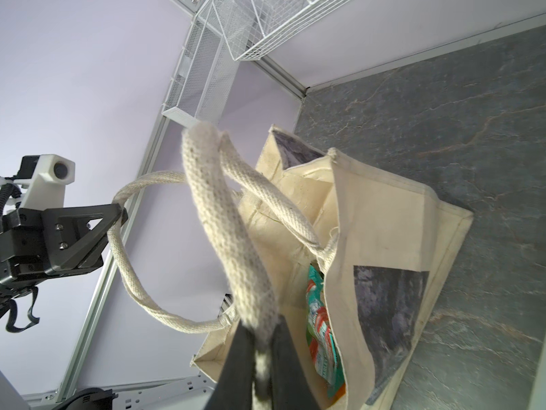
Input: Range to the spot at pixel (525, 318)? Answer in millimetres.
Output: about 302 millimetres
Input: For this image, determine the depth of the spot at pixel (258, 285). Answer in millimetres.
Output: about 80 millimetres
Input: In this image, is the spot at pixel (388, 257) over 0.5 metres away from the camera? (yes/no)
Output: no
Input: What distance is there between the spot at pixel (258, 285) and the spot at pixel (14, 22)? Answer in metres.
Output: about 0.724 metres
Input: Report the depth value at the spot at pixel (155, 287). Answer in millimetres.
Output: about 666 millimetres
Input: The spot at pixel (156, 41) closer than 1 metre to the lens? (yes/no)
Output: yes
